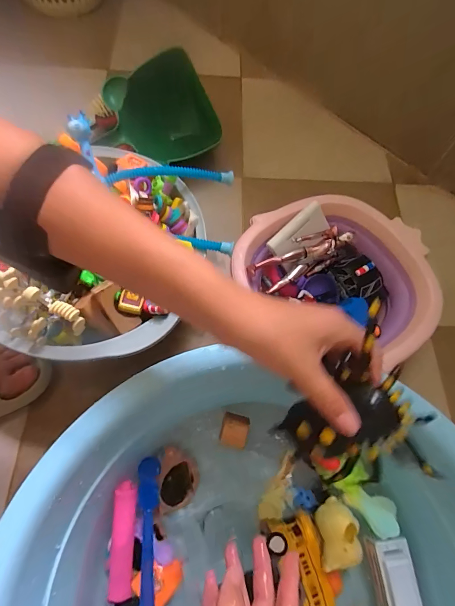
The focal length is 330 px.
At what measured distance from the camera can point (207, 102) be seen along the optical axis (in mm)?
588

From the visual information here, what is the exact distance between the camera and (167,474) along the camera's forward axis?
0.364 metres

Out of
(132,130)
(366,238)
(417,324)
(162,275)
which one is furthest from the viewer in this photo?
(132,130)

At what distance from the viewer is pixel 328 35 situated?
884mm

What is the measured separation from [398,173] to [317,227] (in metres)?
0.298

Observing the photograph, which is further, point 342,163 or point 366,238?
point 342,163

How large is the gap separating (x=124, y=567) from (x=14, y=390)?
0.259 metres

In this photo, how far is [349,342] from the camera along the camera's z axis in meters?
0.233

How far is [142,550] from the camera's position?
335mm

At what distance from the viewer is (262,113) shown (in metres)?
0.678

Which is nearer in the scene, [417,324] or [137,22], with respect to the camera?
[417,324]

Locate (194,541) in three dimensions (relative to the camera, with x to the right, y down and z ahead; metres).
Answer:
(-0.037, 0.267, 0.366)

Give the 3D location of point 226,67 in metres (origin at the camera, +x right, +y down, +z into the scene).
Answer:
(-0.004, -0.661, 0.914)

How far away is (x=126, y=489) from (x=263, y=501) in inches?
6.33

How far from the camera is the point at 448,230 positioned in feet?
2.142

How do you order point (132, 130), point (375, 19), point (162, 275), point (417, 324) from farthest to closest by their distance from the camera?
point (375, 19) > point (132, 130) > point (417, 324) > point (162, 275)

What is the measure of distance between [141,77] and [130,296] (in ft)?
1.322

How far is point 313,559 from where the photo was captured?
357 millimetres

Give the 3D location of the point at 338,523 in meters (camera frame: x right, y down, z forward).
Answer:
(0.122, 0.242, 0.358)

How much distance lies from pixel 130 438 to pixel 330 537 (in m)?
0.240

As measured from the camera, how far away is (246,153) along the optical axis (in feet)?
2.161

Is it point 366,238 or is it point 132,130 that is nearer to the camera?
point 366,238

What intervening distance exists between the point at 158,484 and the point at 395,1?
1156 millimetres
